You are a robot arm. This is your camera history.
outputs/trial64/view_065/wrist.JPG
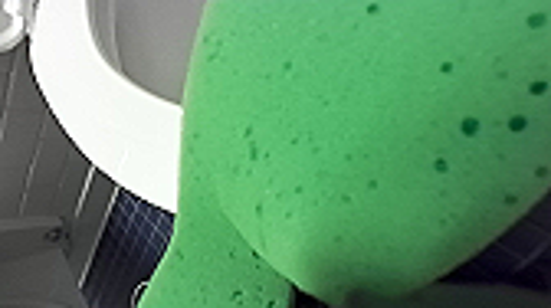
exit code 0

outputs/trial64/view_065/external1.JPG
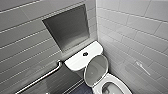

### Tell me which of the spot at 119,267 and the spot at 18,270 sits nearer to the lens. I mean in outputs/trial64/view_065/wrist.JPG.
spot at 18,270

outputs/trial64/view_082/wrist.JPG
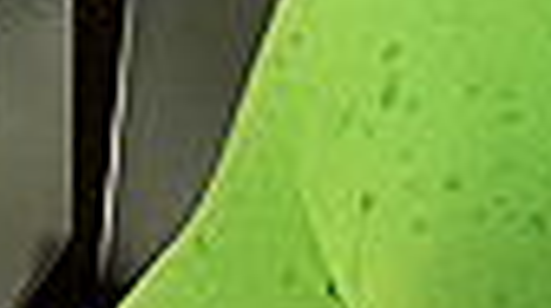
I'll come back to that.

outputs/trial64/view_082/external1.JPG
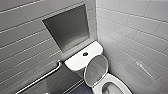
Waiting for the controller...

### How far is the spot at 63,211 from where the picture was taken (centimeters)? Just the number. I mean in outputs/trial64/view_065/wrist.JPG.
86.7

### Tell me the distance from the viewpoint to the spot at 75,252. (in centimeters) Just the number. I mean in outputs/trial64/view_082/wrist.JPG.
44.7

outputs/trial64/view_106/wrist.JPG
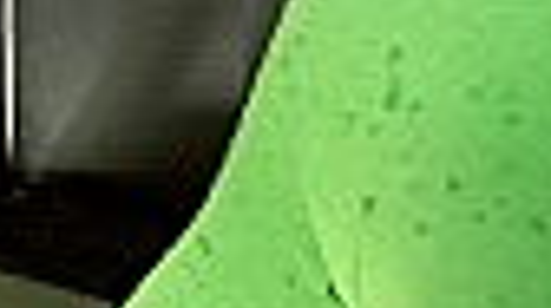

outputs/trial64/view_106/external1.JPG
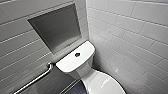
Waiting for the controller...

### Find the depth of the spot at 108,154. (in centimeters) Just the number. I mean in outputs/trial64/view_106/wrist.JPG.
35.7

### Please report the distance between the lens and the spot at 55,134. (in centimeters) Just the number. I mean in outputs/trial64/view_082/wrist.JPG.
44.0

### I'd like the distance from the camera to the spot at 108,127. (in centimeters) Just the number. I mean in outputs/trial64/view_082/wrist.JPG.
45.3

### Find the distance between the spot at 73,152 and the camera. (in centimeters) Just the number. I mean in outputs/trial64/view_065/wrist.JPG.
78.6

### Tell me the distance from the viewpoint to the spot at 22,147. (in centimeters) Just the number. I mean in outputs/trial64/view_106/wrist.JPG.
38.5

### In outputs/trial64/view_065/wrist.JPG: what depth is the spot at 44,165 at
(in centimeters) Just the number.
74.4

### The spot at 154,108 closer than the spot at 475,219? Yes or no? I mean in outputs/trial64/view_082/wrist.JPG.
no

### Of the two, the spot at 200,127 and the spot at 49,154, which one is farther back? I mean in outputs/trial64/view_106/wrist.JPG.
spot at 49,154

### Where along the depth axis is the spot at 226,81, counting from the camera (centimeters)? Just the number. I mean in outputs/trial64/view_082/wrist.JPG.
41.1

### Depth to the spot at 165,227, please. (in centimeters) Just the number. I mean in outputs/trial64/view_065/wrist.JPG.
85.2

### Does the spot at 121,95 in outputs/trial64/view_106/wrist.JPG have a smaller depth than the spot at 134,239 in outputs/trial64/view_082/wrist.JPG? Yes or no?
yes

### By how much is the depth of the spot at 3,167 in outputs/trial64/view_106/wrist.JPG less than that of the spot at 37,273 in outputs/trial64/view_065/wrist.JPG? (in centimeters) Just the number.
42.7

